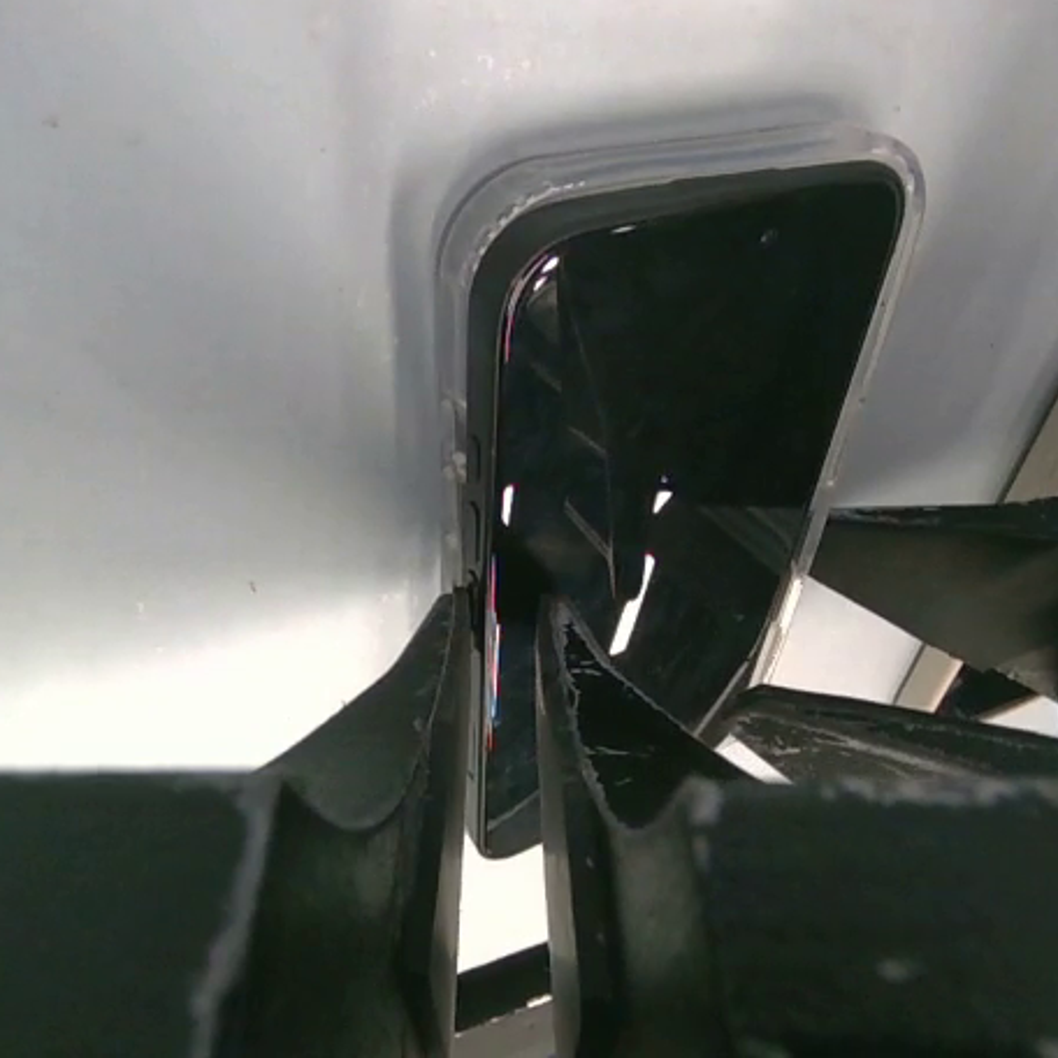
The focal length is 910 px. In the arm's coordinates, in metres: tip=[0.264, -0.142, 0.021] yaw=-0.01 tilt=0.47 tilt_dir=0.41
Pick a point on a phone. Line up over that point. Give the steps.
Phone: pixel (678, 305)
Going straight down, the gripper lands at: (468, 561)
Error right in the image: about 0.027 m
Error up in the image: about 0.050 m
Image right, in the arm's axes = (cos(yaw), sin(yaw)) = (cos(-0.01), sin(-0.01)) = (1.000, -0.010)
Image up, in the arm's axes = (-sin(yaw), cos(yaw)) = (0.010, 1.000)
Move = error right * image right + error up * image up = 0.027 * (1.000, -0.010) + 0.050 * (0.010, 1.000) = (0.028, 0.050) m
Goal = tip + move = (0.264, -0.142) + (0.028, 0.050) = (0.292, -0.092) m
Distance to move = sqrt(0.028^2 + 0.050^2) = 0.057 m
Lined up before moving (within 0.02 m)? 0.057 >= 0.02, so no
